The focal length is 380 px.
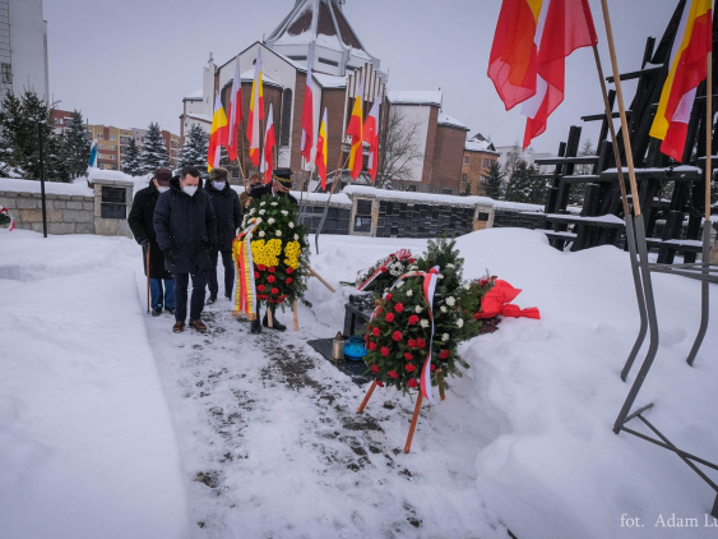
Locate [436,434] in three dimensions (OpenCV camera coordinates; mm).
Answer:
(603, 1307, 3027)

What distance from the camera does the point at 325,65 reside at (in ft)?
108

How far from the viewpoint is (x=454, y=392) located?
337cm

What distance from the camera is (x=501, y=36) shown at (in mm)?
2483

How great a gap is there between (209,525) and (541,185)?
1016 inches

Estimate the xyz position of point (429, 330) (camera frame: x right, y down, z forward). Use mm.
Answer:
(482, 426, 2684)

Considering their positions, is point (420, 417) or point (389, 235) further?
point (389, 235)

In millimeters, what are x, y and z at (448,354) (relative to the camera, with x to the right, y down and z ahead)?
(621, 601, 2717)

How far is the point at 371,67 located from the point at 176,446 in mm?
28403

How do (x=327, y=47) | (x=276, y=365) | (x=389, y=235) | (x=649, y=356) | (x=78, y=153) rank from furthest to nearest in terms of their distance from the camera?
(x=327, y=47)
(x=78, y=153)
(x=389, y=235)
(x=276, y=365)
(x=649, y=356)

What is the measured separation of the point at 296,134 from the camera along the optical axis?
28216mm

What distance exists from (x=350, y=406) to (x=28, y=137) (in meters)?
15.0

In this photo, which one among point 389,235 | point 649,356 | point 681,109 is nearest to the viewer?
point 649,356

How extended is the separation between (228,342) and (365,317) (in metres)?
1.62

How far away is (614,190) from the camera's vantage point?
5290 mm

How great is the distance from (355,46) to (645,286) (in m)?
40.8

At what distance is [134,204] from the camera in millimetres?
4474

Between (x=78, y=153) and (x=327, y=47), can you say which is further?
(x=327, y=47)

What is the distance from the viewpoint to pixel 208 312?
5137 millimetres

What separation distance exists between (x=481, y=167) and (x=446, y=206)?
3360 centimetres

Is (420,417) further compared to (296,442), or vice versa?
(420,417)

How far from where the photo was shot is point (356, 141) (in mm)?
7548

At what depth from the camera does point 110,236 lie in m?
8.13
